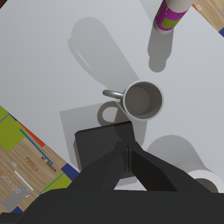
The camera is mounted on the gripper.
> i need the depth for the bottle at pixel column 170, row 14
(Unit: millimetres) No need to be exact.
245
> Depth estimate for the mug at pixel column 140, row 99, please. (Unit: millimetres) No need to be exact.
317
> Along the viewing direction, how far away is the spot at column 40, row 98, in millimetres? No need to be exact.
324
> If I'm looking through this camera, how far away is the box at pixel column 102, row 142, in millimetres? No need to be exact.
294
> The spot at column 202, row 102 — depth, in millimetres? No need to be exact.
319
